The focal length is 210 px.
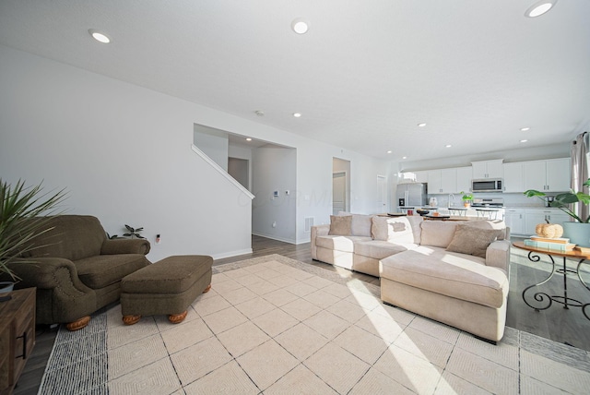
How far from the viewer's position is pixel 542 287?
261cm

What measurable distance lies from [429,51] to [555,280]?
348 centimetres

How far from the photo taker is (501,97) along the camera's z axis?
124 inches

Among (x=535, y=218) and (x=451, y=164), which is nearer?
(x=535, y=218)

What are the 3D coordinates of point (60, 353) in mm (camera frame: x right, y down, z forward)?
(-1639, 1092, 1451)

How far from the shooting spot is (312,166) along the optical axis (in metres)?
5.53

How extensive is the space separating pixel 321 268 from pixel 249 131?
2.97m

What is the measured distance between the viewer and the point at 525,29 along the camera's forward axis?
6.25ft

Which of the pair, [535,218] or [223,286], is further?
[535,218]

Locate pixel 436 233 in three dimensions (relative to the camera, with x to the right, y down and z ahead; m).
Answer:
(2.00, 0.51, 2.93)

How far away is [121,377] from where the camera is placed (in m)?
1.27

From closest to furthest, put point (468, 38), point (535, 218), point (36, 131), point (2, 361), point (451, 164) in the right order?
point (2, 361) < point (468, 38) < point (36, 131) < point (535, 218) < point (451, 164)

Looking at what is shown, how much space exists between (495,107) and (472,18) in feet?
8.14

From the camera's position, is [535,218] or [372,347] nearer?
[372,347]

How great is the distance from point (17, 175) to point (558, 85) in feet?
22.2

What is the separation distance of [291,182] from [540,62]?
13.9 feet

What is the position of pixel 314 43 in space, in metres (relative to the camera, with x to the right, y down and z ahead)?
(0.20, -1.57, 2.13)

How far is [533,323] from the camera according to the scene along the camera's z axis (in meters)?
1.85

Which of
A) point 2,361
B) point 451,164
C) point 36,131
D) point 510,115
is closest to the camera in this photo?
point 2,361

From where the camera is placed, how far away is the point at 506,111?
362 centimetres

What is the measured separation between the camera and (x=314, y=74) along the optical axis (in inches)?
105

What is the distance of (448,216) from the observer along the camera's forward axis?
4559mm

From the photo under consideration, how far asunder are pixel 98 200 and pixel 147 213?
565 mm
